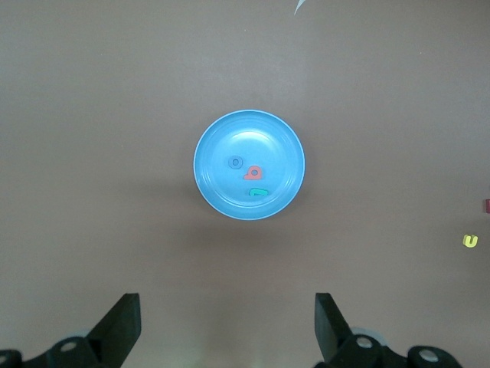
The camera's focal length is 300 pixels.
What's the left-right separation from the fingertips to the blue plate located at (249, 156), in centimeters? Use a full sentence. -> Measured left/right from the fingertips, the blue plate sits 1.3 cm right.
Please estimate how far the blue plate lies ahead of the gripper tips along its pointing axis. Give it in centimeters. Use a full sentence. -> The forward offset of the blue plate from the gripper's fingertips along the tool axis is 38.8 cm.
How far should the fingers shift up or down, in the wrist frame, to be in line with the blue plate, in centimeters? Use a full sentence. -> On the wrist cam picture, the blue plate is away from where the fingers aim, vertically, by 8.4 cm up.
